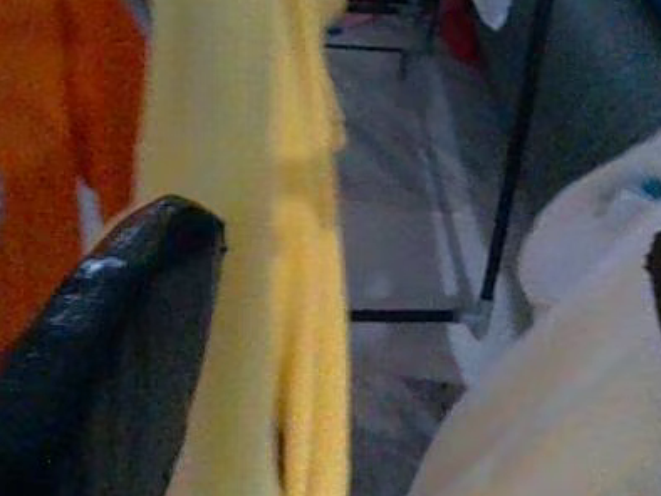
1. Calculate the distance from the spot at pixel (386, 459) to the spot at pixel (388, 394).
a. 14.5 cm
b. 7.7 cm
b. 7.7 cm
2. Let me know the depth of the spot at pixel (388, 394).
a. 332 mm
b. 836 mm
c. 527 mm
b. 836 mm
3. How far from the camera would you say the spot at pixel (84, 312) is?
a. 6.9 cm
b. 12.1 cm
a. 6.9 cm
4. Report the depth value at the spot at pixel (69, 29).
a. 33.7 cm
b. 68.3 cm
a. 33.7 cm
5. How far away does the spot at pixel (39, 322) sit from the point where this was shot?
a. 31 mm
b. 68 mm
b. 68 mm
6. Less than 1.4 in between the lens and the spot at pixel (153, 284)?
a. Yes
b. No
b. No
